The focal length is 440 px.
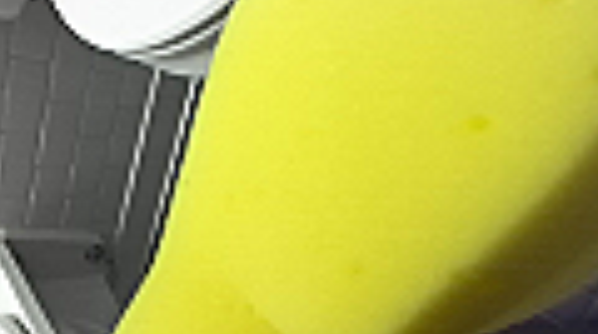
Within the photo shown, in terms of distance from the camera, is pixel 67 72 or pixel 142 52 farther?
pixel 67 72

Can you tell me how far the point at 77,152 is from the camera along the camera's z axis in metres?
0.977

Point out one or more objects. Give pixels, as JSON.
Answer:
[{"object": "yellow sponge", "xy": [441, 147]}]

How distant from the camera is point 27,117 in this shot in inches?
34.15

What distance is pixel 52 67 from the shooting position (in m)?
0.861

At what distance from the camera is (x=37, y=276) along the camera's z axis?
3.293 ft

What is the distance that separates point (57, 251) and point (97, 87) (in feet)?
1.374

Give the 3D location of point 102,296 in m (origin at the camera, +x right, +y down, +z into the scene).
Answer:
(-0.504, 0.333, 1.071)

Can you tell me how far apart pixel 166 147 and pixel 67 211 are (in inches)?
11.76

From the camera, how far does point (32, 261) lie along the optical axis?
0.979 m

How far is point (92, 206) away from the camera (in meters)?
1.067

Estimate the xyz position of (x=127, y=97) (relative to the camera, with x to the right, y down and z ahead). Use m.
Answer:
(-0.410, -0.167, 1.009)

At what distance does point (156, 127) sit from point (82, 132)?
19.1cm

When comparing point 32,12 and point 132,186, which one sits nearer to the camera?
point 32,12

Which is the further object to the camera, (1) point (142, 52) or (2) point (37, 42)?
(2) point (37, 42)

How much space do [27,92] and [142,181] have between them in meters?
0.379

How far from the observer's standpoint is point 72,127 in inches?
37.10

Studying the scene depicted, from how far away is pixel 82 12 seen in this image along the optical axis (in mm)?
454
